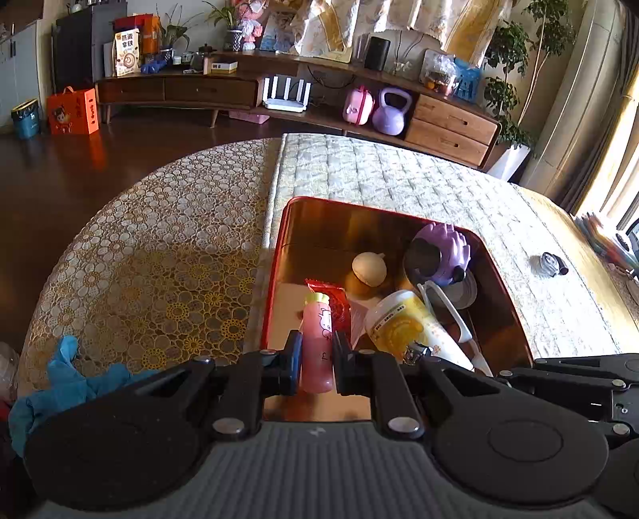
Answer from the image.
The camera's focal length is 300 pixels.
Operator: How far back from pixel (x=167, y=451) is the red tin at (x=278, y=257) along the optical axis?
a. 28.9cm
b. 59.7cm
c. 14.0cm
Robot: c
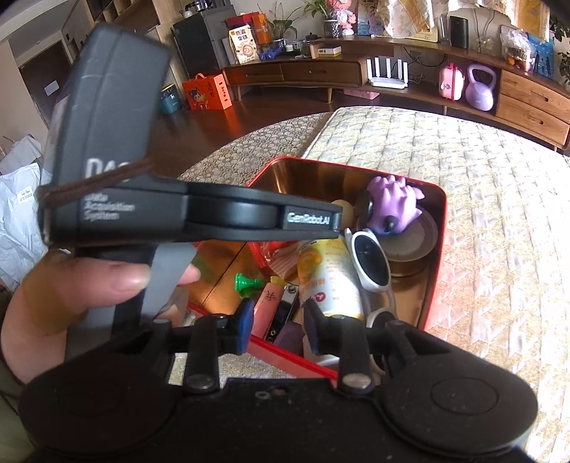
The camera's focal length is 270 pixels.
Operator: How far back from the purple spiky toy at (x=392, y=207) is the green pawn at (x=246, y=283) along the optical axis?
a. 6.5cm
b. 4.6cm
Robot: b
